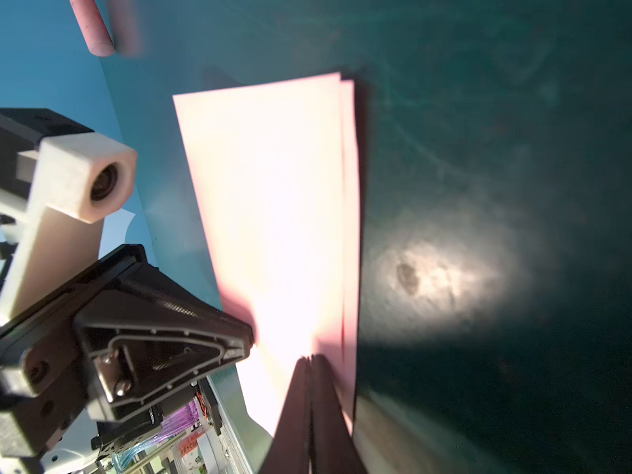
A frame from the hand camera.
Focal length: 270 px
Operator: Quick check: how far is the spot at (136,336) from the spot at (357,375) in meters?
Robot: 0.106
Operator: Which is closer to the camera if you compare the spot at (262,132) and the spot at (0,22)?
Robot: spot at (262,132)
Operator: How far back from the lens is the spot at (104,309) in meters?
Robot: 0.122
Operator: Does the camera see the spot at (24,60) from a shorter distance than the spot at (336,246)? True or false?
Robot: False.
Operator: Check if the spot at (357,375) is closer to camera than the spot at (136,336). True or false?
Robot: True.
